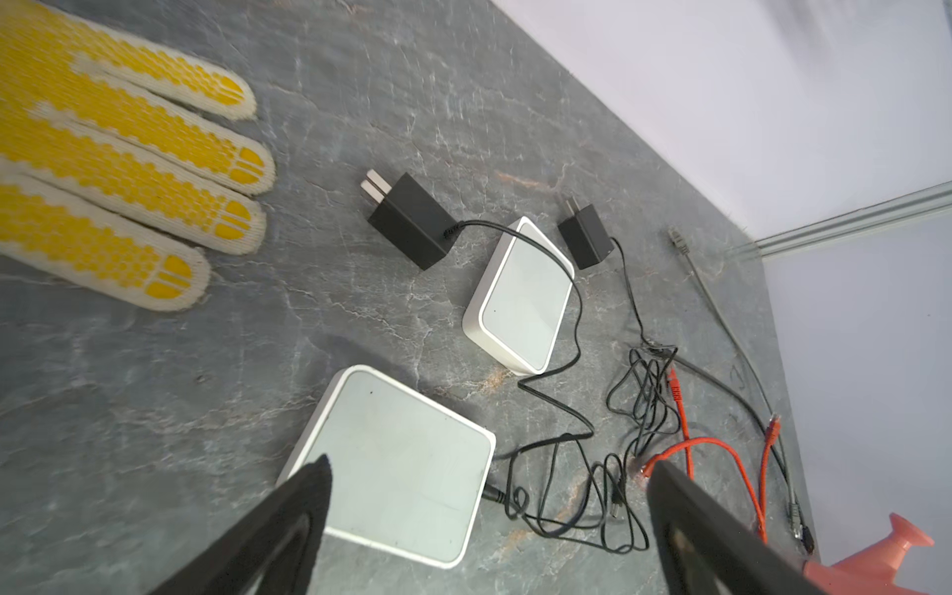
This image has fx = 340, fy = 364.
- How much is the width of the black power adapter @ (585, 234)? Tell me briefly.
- About 3.9cm.
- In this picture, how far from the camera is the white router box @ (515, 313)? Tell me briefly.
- Close to 24.7cm.
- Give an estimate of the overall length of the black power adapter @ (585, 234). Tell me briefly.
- Maybe 6.9cm.
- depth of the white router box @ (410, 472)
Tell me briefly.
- The white router box @ (410, 472) sits about 18.2cm away.
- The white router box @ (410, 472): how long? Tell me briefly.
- Around 10.7cm, longest side.
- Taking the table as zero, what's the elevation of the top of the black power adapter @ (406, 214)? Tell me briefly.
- It reaches 3.5cm.
